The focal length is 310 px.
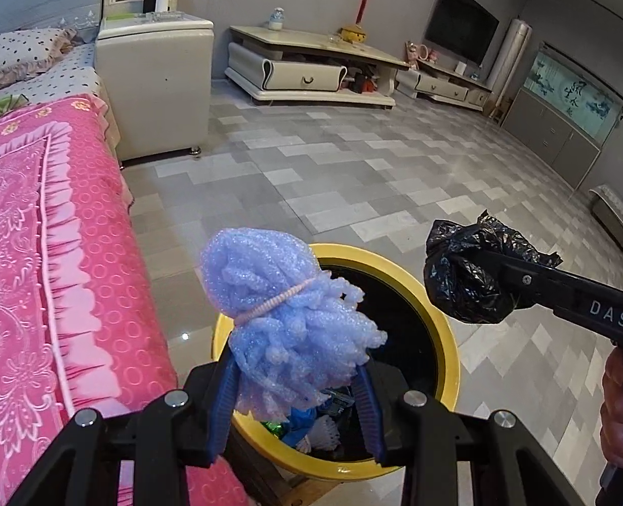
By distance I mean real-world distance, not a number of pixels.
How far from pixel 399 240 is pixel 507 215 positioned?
1.04m

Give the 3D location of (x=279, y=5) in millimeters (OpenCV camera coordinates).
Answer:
(-221, -1936, 1856)

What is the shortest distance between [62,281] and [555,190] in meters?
3.87

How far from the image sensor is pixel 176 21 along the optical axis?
85.0cm

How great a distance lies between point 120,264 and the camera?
0.27 metres

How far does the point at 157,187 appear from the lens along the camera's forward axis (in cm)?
107.6

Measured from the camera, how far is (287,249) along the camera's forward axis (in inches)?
4.03

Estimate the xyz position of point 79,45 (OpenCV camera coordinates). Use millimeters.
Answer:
(-1225, -1138, 1027)

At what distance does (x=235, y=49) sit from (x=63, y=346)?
2.26m

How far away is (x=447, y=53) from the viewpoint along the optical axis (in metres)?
3.10

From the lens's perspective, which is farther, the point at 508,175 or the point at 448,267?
the point at 508,175

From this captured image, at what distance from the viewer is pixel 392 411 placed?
0.07 meters

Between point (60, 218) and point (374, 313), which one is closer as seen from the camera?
point (60, 218)

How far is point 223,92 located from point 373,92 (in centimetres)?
121.3

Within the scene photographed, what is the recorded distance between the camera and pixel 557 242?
67.50 inches

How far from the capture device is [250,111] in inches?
68.06

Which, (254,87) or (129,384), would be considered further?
(254,87)

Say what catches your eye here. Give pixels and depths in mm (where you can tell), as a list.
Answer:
- lilac foam net wad [290,321]
- yellow-rimmed trash bin [442,336]: 339 mm
- white cabinet [154,88]: 940 mm
- pink blanket [17,245]
